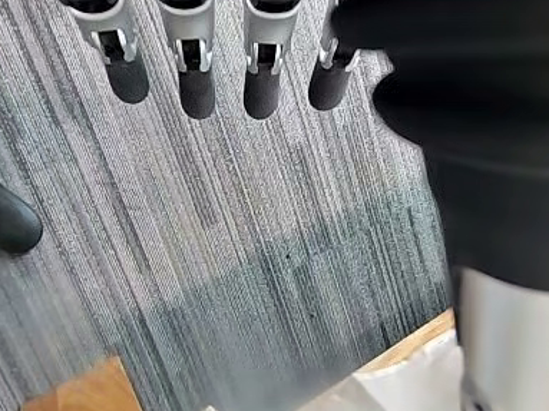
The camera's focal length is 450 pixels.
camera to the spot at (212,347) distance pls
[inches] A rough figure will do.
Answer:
26 in
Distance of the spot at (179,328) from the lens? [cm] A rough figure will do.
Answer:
64 cm
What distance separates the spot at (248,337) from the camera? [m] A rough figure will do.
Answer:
0.68 m
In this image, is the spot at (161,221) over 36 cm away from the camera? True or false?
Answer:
true
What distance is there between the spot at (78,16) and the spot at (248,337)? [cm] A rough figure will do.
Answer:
62 cm
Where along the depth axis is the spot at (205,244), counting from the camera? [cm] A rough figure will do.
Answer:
64 cm
